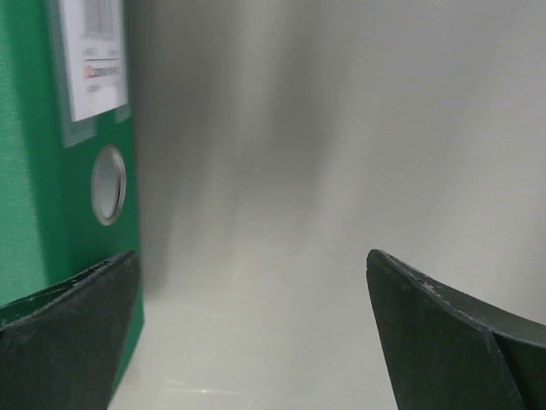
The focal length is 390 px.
[INFO] range to the surface at x=533, y=176: 22.0 cm
[INFO] camera-to-surface at x=170, y=282 distance: 20.9 cm
[INFO] nearer of the surface at x=431, y=12 and the surface at x=261, y=325: the surface at x=431, y=12
